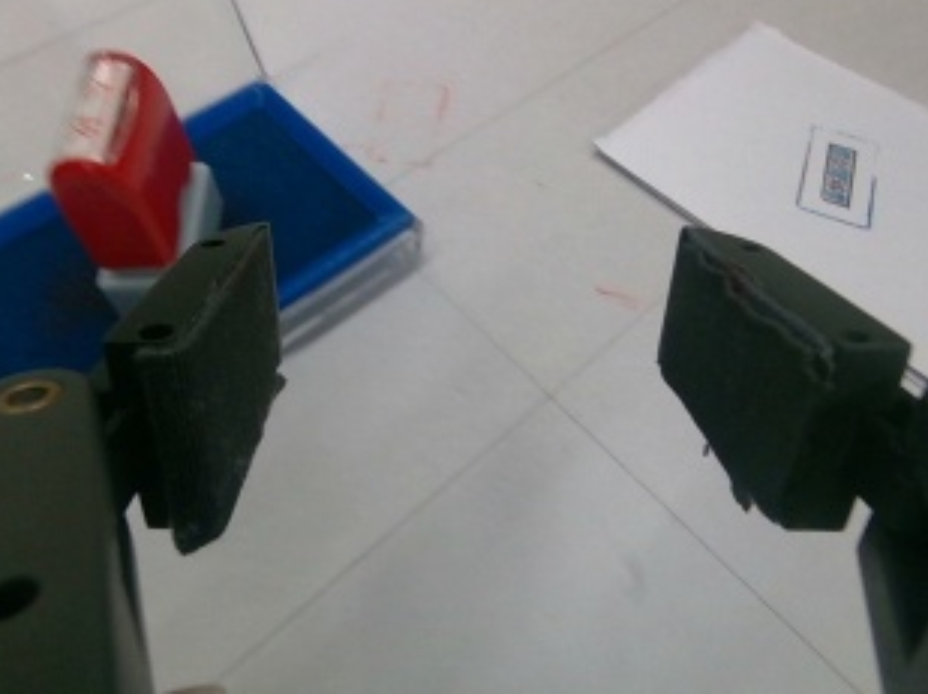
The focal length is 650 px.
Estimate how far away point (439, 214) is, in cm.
21.9
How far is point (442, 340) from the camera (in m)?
0.194
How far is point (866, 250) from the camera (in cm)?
20.9
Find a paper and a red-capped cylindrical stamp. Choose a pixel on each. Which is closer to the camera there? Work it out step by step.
Paper: at (788, 154), depth ≈ 23.0 cm
Red-capped cylindrical stamp: at (121, 166), depth ≈ 14.7 cm
Compare the depths: 14.7 < 23.0
Answer: red-capped cylindrical stamp
